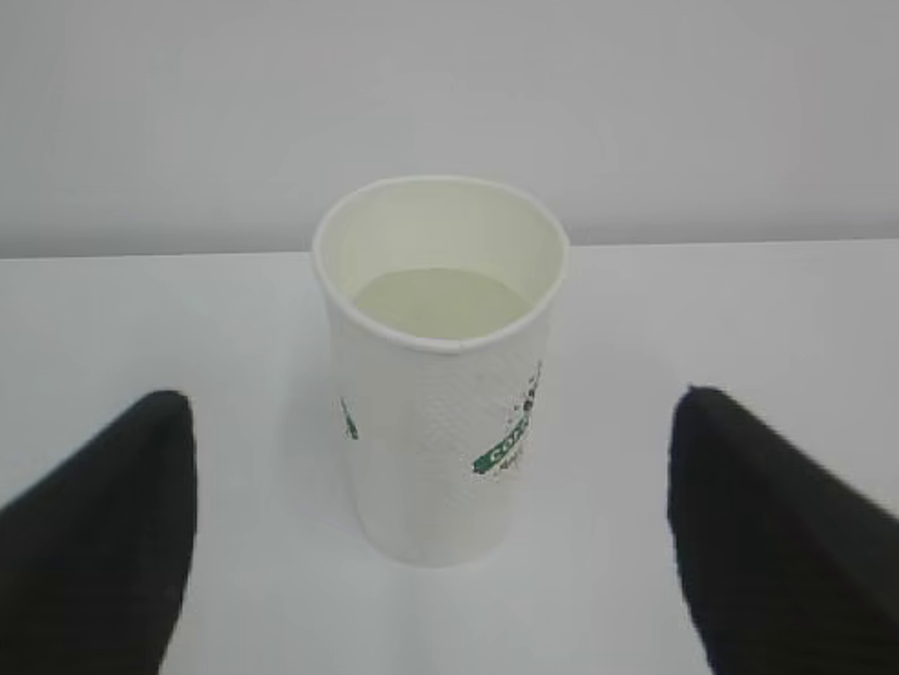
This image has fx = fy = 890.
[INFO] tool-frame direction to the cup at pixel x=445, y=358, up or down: down
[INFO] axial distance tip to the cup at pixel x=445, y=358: 108 mm
